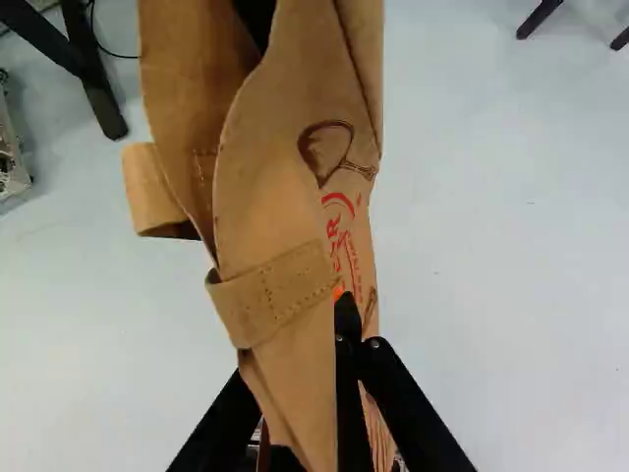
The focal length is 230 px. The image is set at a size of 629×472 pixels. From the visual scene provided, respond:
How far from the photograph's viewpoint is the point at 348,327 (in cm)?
14.0

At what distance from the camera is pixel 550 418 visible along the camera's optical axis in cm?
76.8

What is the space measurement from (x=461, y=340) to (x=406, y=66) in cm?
95.4

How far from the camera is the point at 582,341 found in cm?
77.7

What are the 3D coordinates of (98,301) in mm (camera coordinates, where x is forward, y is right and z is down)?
(742, -716, 181)

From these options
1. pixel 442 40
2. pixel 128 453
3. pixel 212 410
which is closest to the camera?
pixel 212 410

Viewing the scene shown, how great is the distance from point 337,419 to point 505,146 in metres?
1.037

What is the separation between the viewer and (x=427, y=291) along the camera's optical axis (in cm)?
77.8

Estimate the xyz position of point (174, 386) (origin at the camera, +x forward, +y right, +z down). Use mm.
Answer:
(738, -469, 450)

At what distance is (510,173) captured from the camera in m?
0.802

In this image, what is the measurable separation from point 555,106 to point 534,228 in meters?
0.458

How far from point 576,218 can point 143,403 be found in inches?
61.93

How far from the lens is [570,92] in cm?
82.3

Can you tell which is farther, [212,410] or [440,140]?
[440,140]

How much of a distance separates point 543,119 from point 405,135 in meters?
0.509

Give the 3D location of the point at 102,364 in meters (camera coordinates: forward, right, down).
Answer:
(0.735, -0.702, 0.382)

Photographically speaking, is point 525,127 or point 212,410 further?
point 525,127

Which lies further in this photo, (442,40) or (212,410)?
(442,40)

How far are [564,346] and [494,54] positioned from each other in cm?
105.3

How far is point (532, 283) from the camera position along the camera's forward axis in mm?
786

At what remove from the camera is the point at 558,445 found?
766 millimetres

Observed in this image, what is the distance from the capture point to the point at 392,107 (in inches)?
31.58

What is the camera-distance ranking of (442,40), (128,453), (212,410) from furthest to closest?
1. (442,40)
2. (128,453)
3. (212,410)
